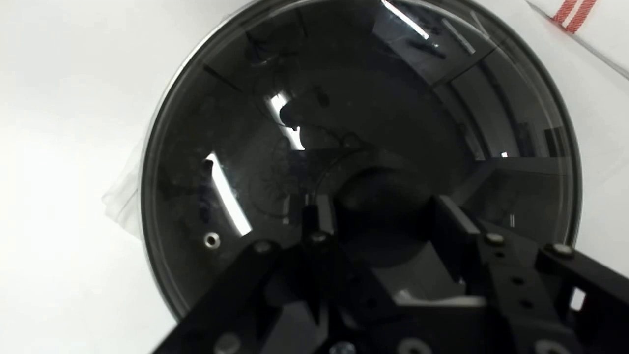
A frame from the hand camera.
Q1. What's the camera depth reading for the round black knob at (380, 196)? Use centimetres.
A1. 15 cm.

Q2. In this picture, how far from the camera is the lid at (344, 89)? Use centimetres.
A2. 21 cm.

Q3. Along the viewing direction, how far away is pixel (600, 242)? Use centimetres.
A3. 34 cm.

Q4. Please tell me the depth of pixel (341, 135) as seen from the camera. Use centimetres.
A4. 21 cm.

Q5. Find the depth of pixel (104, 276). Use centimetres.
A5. 33 cm.

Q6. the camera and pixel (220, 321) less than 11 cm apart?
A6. Yes.

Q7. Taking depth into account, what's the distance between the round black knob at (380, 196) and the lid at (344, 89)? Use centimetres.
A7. 8 cm.

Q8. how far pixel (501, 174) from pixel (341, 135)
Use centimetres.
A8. 10 cm.

